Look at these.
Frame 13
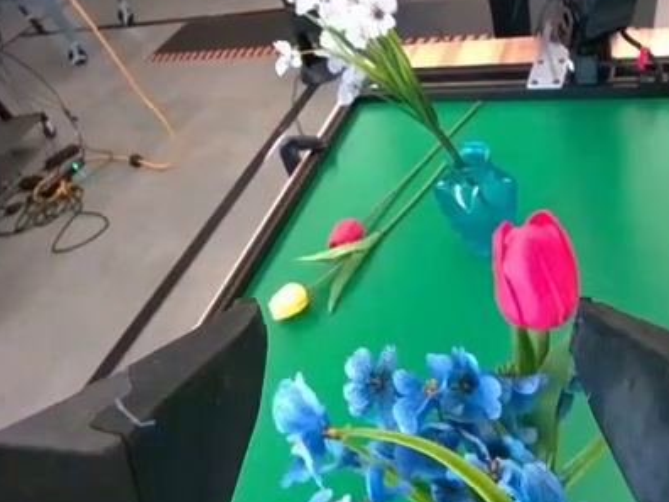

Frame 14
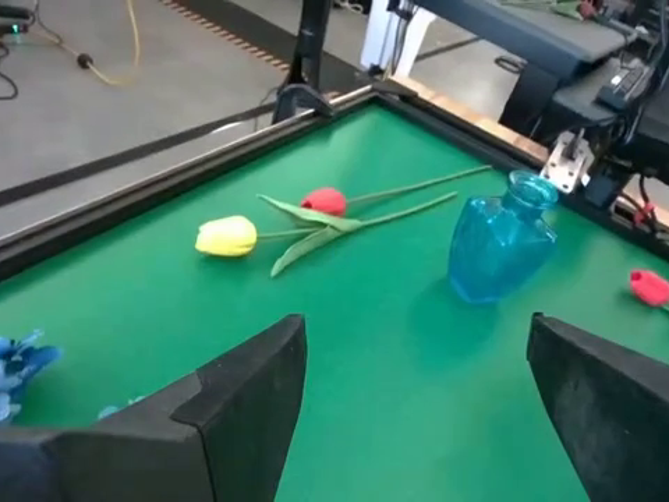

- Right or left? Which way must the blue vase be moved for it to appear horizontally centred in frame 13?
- left
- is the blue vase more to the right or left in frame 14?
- right
